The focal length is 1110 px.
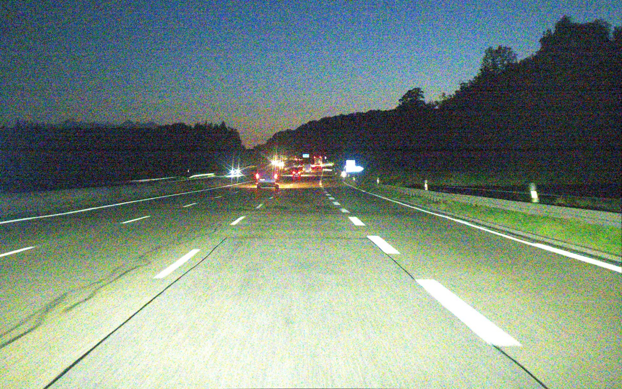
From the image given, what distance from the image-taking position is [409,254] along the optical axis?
22.0 m

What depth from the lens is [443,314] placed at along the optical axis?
41.0 ft

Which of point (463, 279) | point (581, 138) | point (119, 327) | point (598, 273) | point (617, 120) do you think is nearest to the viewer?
point (119, 327)

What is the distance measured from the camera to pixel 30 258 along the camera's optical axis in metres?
20.4

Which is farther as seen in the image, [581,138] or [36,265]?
[581,138]

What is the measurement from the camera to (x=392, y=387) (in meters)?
8.21

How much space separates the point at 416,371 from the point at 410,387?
71 centimetres

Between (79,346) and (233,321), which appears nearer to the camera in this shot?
(79,346)

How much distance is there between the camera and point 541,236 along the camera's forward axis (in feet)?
92.4

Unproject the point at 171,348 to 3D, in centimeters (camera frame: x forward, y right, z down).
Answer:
(992, -123, 140)

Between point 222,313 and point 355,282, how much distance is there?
4050mm

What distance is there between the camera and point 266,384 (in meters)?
8.34

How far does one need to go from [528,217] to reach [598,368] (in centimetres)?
2445

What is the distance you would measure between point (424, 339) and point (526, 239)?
56.1ft

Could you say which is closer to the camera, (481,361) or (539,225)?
(481,361)

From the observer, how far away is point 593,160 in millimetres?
71987

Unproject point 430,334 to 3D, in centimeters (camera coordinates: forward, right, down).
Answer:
(1091, 119, 140)

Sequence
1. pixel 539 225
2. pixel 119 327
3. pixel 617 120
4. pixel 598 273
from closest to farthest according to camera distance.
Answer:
1. pixel 119 327
2. pixel 598 273
3. pixel 539 225
4. pixel 617 120

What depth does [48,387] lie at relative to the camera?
26.5 ft

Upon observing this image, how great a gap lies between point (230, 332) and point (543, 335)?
10.2 ft

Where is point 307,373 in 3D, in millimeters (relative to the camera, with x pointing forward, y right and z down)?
(8817, -15, 1445)

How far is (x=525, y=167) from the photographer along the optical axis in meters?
72.2

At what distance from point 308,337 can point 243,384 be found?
2.39 meters
